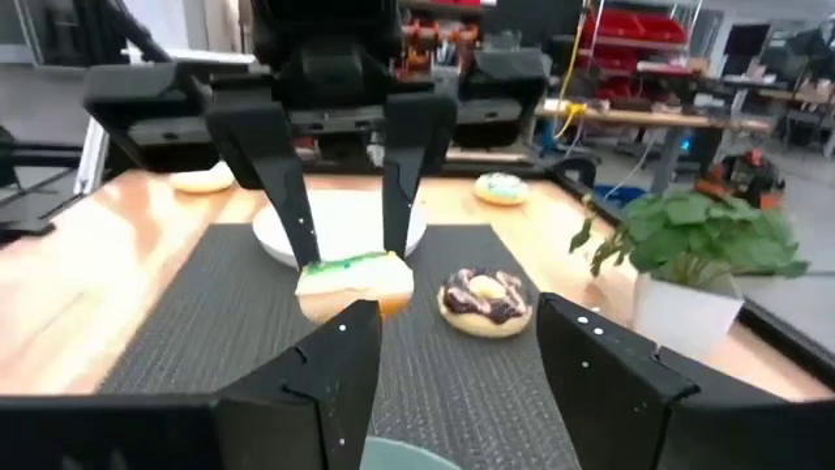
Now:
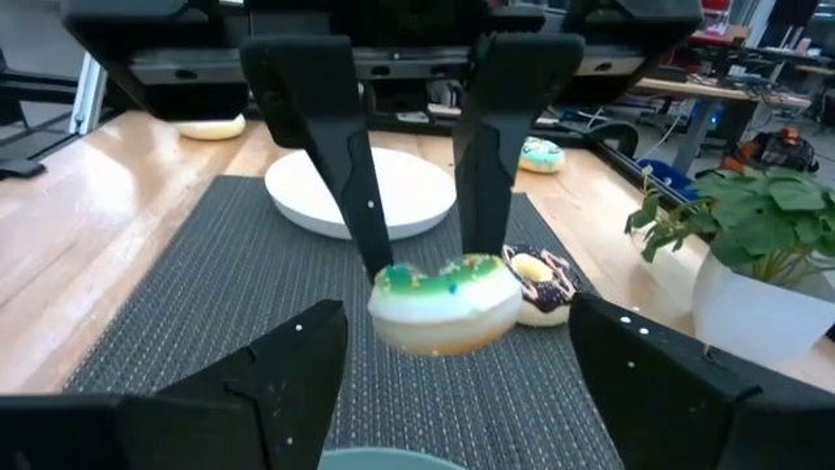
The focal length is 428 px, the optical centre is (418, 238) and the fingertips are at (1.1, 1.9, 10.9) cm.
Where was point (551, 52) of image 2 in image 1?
[430, 108]
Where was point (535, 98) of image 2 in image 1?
[424, 141]
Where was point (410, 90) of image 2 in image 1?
[348, 141]
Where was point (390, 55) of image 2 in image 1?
[322, 115]
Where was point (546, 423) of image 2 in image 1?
[496, 416]
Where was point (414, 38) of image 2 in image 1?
[338, 102]
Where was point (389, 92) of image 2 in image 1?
[330, 143]
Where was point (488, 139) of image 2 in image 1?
[391, 172]
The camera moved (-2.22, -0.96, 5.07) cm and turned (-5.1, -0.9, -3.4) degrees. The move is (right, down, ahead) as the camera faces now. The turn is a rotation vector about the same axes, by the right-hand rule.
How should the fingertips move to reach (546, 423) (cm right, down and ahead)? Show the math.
Same point in image 1: (496, 416)
Lens distortion: small
With the camera's turn undone = (496, 416) rotated by (5.1, 0.9, 3.4) degrees = (491, 378)
Shift in x = 491 - 546 = -55 px
Pixels from centre = 491 - 418 = 73 px
Depth = (focal length · move right - pixels from centre · move ahead) / shift = (428 · (-2.22) - 73 · 5.07) / (-55) = (-950.16 - 370.11) / (-55) = -1320.27 / (-55) = 24.0 cm
Right of the camera = (x - centre x) · depth / focal length = (546 - 418) · 24.0 / 428 = 7.2 cm
Down from the camera = (y - centre y) · depth / focal length = (423 - 238) · 24.0 / 428 = 10.4 cm
Offset = (right, down, depth) - fingertips = (7.2, 10.4, 24.0) - (1.1, 1.9, 10.9) = (6.1, 8.5, 13.1) cm
Would closing now pinch that exact spot? no
